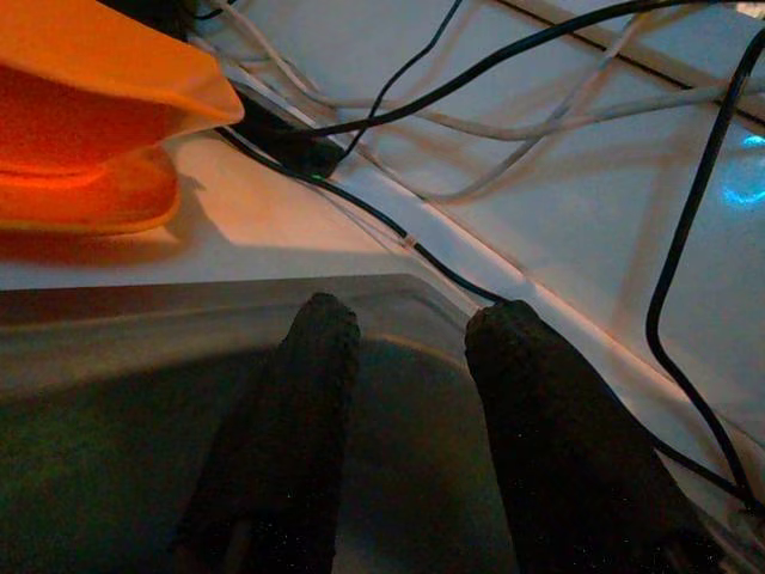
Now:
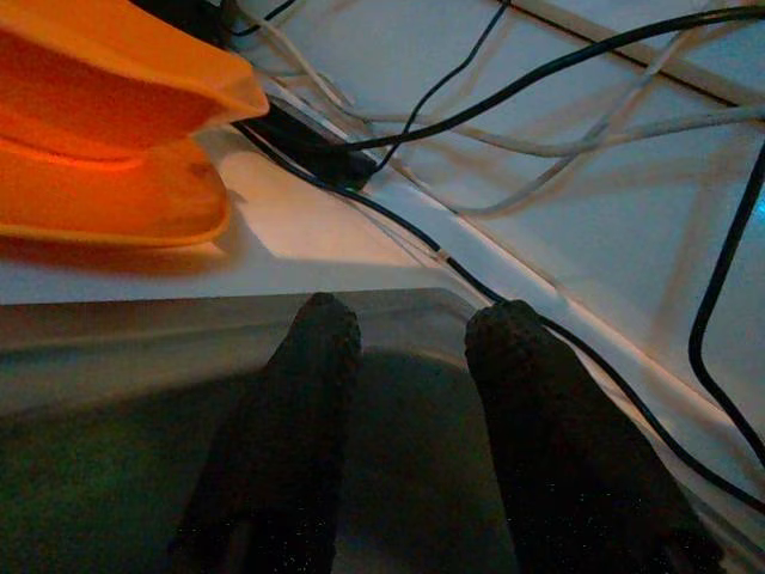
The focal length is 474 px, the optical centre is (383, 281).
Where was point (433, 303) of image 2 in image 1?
[398, 288]
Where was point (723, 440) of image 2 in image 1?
[680, 416]
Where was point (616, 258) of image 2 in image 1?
[579, 241]
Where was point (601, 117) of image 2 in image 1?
[563, 101]
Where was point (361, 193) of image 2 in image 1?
[329, 180]
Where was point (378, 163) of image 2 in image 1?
[344, 149]
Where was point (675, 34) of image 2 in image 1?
[631, 17]
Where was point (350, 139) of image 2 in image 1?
[316, 125]
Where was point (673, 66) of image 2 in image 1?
[631, 49]
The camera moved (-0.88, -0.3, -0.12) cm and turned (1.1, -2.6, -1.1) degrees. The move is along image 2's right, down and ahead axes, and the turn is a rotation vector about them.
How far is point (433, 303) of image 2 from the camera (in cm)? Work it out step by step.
In image 1: (398, 288)
Lens distortion: small
Corrected for the turn = (398, 288) rotated by (-1.1, 2.6, 1.1) degrees = (419, 298)
Shift in x = 419 − 433 = -14 px
Pixels from centre = 419 − 383 = 36 px
Depth = (focal length × move right − pixels from centre × move ahead) ÷ shift = (474 × (-0.88) − 36 × (-0.12)) ÷ (-14) = (-417.12 − (-4.32)) ÷ (-14) = -412.8 ÷ (-14) = 29.5 cm
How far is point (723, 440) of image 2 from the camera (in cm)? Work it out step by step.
In image 1: (680, 416)
Lens distortion: small
Corrected for the turn = (680, 416) rotated by (-1.1, 2.6, 1.1) degrees = (710, 436)
Shift in x = 710 − 723 = -13 px
Pixels from centre = 710 − 383 = 327 px
Depth = (focal length × move right − pixels from centre × move ahead) ÷ shift = (474 × (-0.88) − 327 × (-0.12)) ÷ (-13) = (-417.12 − (-39.24)) ÷ (-13) = -377.88 ÷ (-13) = 29.1 cm
